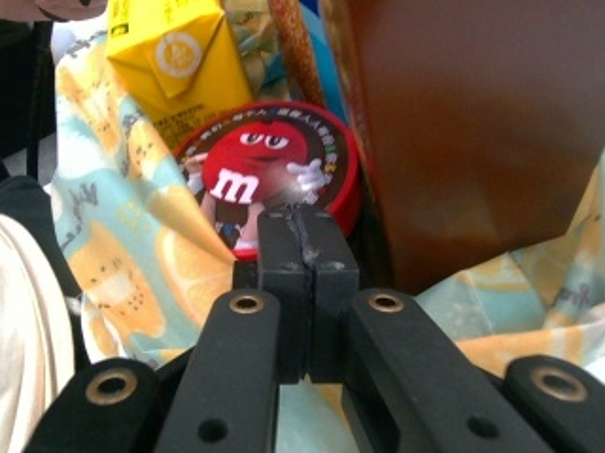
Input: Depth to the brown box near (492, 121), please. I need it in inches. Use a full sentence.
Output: The camera is separated from the brown box near (492, 121) by 3.4 in.
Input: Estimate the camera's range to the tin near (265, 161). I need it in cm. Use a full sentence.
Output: Along the camera's viewing axis, the tin near (265, 161) is 12.2 cm out.
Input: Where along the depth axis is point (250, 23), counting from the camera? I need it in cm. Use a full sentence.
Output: Measured from the camera, point (250, 23) is 24.6 cm away.
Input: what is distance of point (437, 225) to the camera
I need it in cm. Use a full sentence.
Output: Point (437, 225) has a depth from the camera of 11.3 cm.
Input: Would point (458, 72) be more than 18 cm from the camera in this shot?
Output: No.
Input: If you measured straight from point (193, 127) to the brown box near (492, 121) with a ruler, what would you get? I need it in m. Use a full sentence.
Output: Point (193, 127) and the brown box near (492, 121) sit about 0.101 m from each other.
